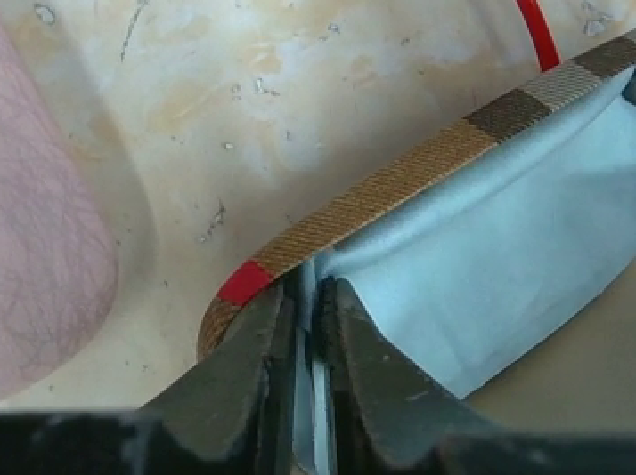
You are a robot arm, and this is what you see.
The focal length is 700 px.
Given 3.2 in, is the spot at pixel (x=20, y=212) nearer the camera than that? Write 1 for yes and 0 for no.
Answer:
0
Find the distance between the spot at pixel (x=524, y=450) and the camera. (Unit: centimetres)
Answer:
3.4 cm.
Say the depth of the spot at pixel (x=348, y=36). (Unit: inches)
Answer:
7.8 in.
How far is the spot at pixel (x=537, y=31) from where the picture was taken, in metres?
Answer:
0.208 m.
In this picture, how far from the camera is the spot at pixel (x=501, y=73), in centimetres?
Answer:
21.2 cm.
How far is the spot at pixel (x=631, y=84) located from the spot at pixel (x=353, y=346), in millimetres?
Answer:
117 mm.
